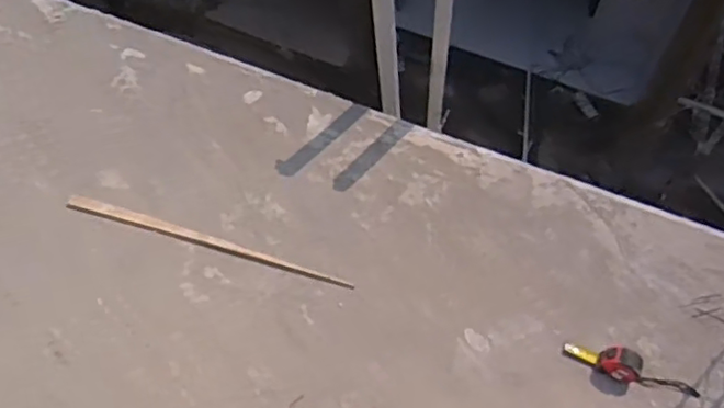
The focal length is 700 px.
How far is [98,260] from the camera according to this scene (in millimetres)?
1525

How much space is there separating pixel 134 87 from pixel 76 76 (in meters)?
0.16

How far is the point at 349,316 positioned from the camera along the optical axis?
58.05 inches

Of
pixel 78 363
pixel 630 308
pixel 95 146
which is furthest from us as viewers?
pixel 95 146

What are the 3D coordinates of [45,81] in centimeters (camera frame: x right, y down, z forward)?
(-82.5, -31.9, 181.8)

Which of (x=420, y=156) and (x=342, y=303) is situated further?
(x=420, y=156)

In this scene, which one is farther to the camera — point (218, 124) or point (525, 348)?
point (218, 124)

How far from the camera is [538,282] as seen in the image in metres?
1.55

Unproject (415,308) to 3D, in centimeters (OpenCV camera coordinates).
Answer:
(11.4, 22.5, 149.7)

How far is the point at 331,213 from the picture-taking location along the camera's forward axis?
1637 mm

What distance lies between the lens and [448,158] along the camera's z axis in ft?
5.71

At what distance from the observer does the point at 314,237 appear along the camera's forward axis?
1591 mm

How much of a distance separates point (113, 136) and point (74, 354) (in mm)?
573

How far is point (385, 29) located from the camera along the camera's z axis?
1658 millimetres

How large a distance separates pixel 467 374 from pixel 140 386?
0.65 metres

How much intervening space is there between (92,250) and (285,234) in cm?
42.4

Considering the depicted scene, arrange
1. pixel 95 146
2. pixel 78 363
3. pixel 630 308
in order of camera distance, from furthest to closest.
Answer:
pixel 95 146 > pixel 630 308 > pixel 78 363

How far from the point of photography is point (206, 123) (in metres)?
1.77

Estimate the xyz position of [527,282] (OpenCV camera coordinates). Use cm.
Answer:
(36.8, 17.5, 155.6)

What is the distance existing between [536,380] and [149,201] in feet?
3.08

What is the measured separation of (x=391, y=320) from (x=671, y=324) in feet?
1.99

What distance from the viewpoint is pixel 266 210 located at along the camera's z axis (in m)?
1.62
